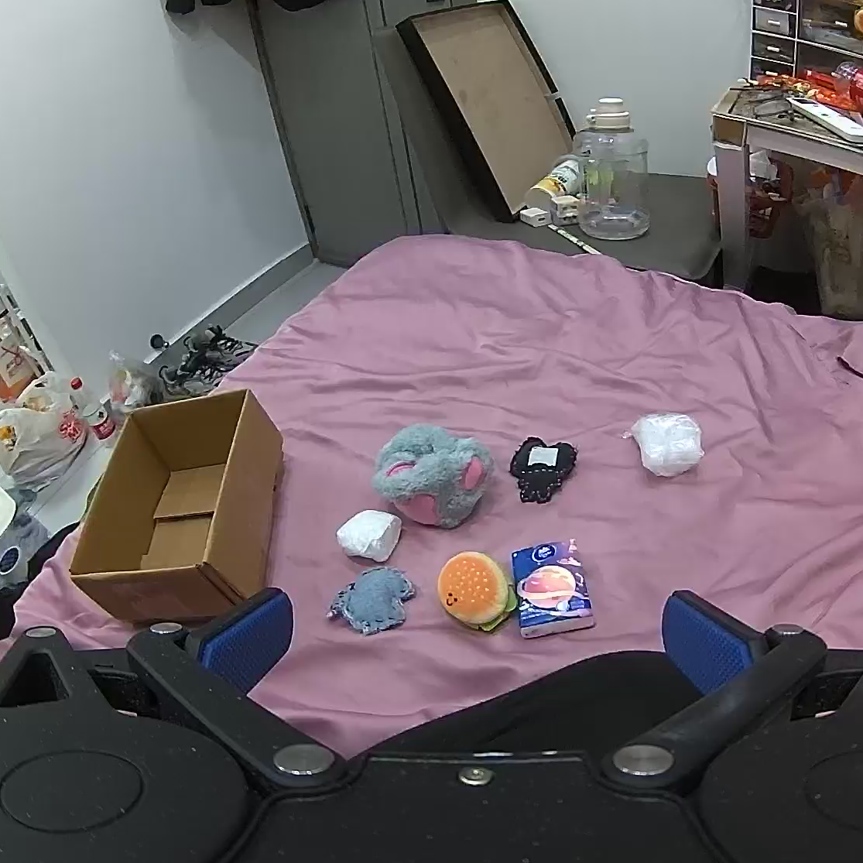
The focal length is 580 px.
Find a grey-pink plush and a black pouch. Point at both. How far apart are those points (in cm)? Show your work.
Grey-pink plush: at (435, 482), depth ≈ 44.2 cm
Black pouch: at (543, 467), depth ≈ 48.6 cm
Difference across the image ≈ 8.9 cm
Depth difference = 48.6 − 44.2 = 4.4 cm
Distance = √(difference across the image² + depth difference²) = √(8.9² + 4.4²) = 9.9 cm
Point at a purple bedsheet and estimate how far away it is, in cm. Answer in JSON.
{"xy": [614, 347], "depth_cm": 61.2}
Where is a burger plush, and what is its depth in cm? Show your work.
Location: (474, 590)
Edge pixels: (441, 569), (511, 612)
Apparent size = √((511 − 441)² + (612 − 569)²) = 82 px
Real size ≈ 6.0 cm
Depth = focal length × real size / apparent size = 580 × 6.0 / 82 = 42.4 cm
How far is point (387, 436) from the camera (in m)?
0.569
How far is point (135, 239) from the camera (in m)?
1.291
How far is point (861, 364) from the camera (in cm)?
53.1
